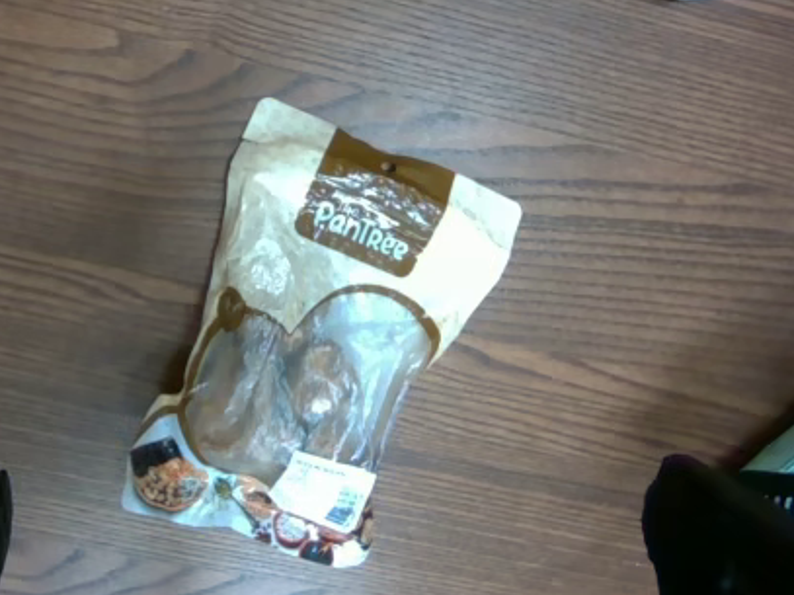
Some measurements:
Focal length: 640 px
how far is the white label seen at x=322, y=490 off the gripper centerline, left or right?

10 mm right.

how far is the brown snack pouch seen at x=365, y=237 off the gripper centerline, left or right?

32 mm right.

Along the tool's pointing axis, how far past the tip is the white label seen at x=322, y=490?

Around 172 mm.

How far should I advance the hand so its fingertips are level with the brown snack pouch seen at x=365, y=237?

Around 235 mm.

